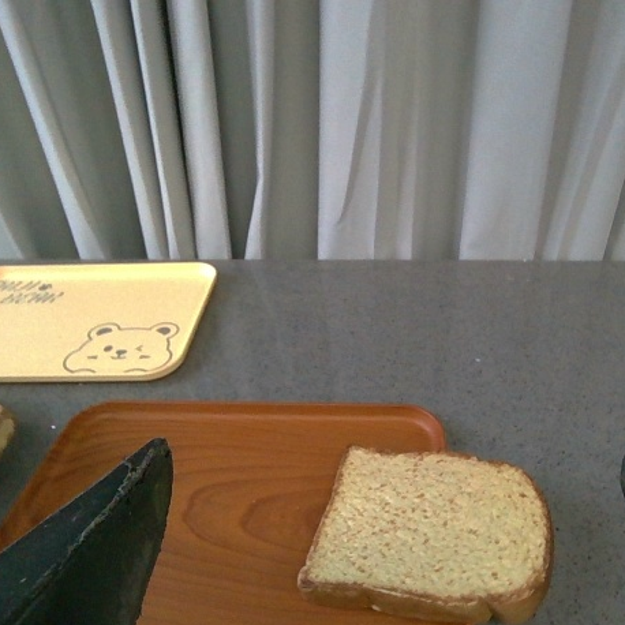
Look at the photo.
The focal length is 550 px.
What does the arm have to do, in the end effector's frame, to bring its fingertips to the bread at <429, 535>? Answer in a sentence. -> The TCP reaches the bread at <429, 535> after a tool-frame translation of 38 millimetres to the right, 204 millimetres down and 150 millimetres forward.
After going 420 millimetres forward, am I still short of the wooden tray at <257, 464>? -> no
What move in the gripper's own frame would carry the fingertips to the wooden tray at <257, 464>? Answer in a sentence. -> The hand-frame displacement from the fingertips to the wooden tray at <257, 464> is 82 millimetres to the left, 225 millimetres down and 234 millimetres forward.
